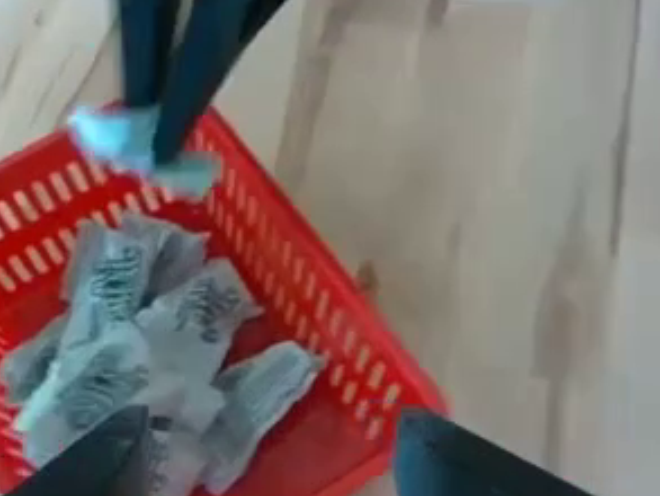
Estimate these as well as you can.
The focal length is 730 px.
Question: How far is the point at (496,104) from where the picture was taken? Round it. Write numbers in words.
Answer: thirty-two centimetres

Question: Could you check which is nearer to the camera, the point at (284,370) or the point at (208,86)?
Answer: the point at (208,86)

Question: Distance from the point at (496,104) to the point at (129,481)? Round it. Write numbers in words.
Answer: twenty-seven centimetres

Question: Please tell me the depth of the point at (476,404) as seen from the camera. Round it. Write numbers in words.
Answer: twenty-five centimetres

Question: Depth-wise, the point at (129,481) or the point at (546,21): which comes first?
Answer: the point at (129,481)

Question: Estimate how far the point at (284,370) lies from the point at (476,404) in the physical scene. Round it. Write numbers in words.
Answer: seven centimetres

